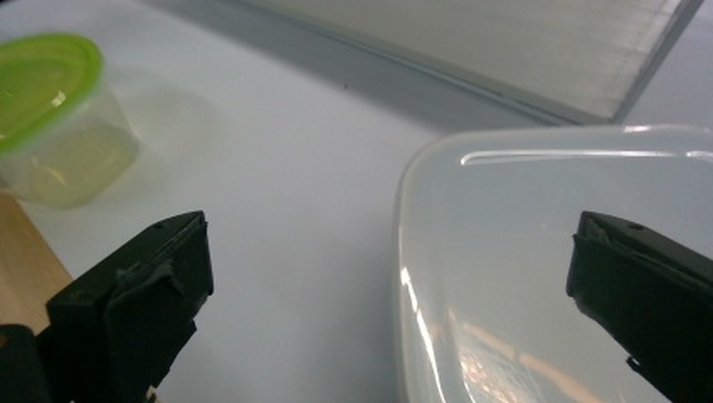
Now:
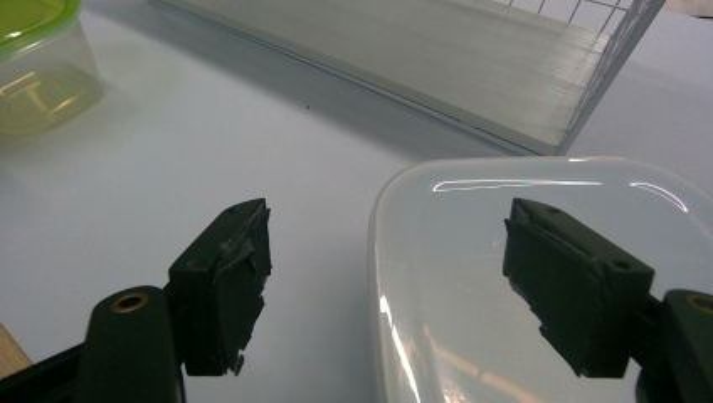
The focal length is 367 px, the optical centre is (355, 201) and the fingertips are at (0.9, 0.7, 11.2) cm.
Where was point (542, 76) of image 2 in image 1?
[597, 44]
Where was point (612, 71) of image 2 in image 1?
[676, 30]
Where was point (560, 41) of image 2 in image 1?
[622, 3]
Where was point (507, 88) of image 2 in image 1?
[556, 58]
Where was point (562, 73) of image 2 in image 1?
[622, 39]
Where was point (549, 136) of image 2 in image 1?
[601, 108]
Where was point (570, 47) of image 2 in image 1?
[634, 10]
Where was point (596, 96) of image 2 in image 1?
[655, 60]
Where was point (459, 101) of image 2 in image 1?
[503, 75]
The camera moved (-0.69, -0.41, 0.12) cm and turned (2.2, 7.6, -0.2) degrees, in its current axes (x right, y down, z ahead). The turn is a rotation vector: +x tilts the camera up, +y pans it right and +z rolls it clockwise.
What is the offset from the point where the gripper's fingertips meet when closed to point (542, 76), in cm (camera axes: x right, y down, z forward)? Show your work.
Same point in image 1: (597, 44)
Lens distortion: small, but the shift is too small to rely on once the turn is undone
Depth by eye ≈ 25.5 cm
Right of the camera ≈ 13.1 cm
Down from the camera ≈ -8.8 cm
Offset = (right, down, depth) − fingertips = (13.1, -8.8, 25.5) − (0.9, 0.7, 11.2) = (12.2, -9.5, 14.3) cm
If I closed now, would that point be between the fingertips? no
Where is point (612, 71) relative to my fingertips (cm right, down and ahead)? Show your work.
Same point in image 1: (676, 30)
Lens distortion: small, but the shift is too small to rely on once the turn is undone
Depth by eye ≈ 17.0 cm
Right of the camera ≈ 12.1 cm
Down from the camera ≈ -6.1 cm
Offset = (right, down, depth) − fingertips = (12.1, -6.1, 17.0) − (0.9, 0.7, 11.2) = (11.2, -6.8, 5.8) cm
If I closed now, would that point be between the fingertips? no
